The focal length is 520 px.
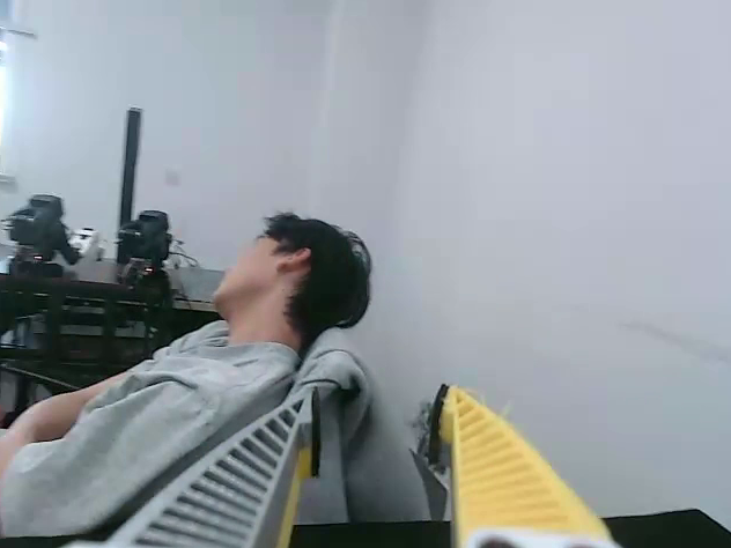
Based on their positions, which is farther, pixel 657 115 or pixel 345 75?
pixel 345 75

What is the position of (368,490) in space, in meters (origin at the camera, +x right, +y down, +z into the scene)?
(0.003, 0.269, 0.656)

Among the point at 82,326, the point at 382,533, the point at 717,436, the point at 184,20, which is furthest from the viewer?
the point at 184,20

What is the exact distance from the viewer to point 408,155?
5.454 ft

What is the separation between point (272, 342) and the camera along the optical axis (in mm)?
730

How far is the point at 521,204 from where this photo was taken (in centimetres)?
118.1

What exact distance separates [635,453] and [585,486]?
0.124 metres

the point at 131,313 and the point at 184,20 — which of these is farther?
the point at 184,20

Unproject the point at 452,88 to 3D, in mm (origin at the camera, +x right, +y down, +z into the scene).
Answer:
(244, -520, 1477)

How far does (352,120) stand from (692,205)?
118.7 centimetres

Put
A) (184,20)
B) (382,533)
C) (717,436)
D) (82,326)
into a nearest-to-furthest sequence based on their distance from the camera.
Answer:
(382,533)
(717,436)
(82,326)
(184,20)

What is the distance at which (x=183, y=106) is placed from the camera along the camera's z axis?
1.763 metres

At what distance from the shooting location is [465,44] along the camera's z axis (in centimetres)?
144.2

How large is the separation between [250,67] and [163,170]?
1.511ft

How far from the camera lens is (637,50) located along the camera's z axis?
36.76 inches

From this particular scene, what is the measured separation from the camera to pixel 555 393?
3.402 ft

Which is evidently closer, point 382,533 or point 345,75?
point 382,533

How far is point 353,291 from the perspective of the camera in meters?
0.792

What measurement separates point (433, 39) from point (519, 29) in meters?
0.413

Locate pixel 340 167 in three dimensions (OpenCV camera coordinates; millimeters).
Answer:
(-86, -371, 1814)

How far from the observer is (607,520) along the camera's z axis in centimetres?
67.1

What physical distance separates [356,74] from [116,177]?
0.879 metres

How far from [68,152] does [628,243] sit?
1.647 m
